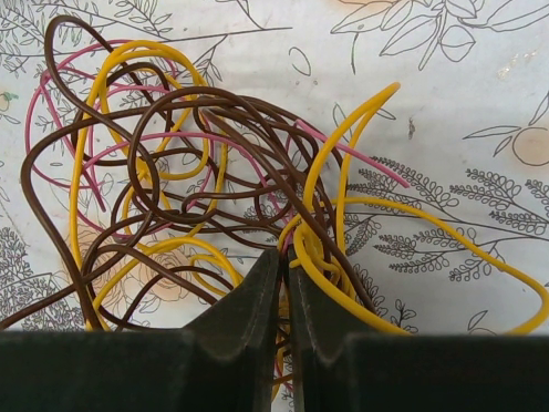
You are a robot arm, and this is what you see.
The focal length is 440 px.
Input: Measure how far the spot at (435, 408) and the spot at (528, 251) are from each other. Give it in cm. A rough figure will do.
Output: 11 centimeters.
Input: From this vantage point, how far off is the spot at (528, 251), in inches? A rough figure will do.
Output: 5 inches.
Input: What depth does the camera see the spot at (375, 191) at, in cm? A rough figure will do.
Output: 14 centimeters.
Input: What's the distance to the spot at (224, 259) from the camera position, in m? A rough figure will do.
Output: 0.16 meters.
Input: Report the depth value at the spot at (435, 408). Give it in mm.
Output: 31 millimeters.
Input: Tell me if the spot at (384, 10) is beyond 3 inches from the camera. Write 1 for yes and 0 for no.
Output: 1
